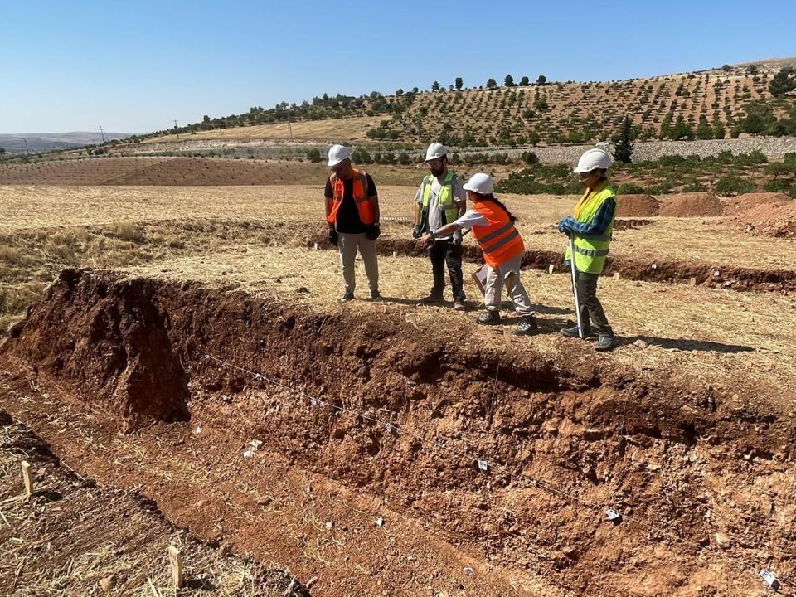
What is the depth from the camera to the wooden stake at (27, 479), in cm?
437.5
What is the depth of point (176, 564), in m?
3.584
